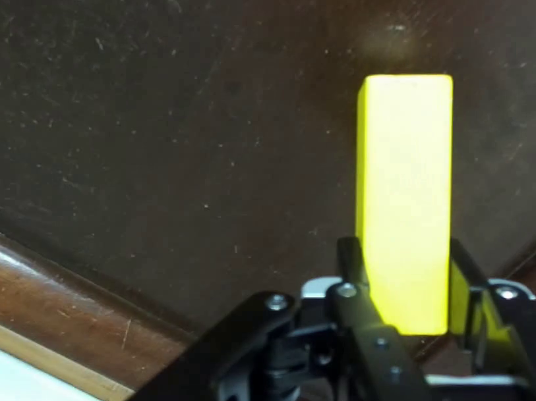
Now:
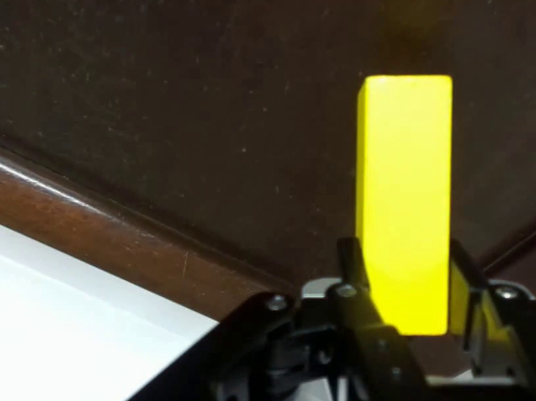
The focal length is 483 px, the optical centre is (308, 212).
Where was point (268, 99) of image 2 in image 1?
[236, 153]
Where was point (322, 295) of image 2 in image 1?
on the gripper
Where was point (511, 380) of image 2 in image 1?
on the gripper
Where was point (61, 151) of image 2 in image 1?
[3, 204]
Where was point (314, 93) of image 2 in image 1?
[282, 149]
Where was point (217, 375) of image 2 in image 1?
on the gripper
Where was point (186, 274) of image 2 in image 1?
[126, 345]
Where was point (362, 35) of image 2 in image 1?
[332, 95]
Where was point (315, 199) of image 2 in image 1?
[274, 260]
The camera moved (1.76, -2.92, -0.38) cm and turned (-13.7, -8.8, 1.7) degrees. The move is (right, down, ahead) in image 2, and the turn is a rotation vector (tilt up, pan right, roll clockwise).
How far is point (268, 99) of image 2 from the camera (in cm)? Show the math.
Same point in image 1: (236, 153)
Lens distortion: small
Without the rotation = (236, 153) rotated by (13.7, 8.8, -1.7) degrees = (305, 32)
Disparity in y = 32 - 99 = -67 px
Pixels from centre = 32 - 212 = -180 px
Depth = (focal length * move down - pixels from centre * move ahead) / disparity = (483 * (-2.92) - (-180) * (-0.38)) / (-67) = (-1410.36 - 68.4) / (-67) = -1478.76 / (-67) = 22.1 cm
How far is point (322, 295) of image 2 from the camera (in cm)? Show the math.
Same point in image 1: it moves with the camera, so can't triangulate
Estimated depth ~ 13.2 cm
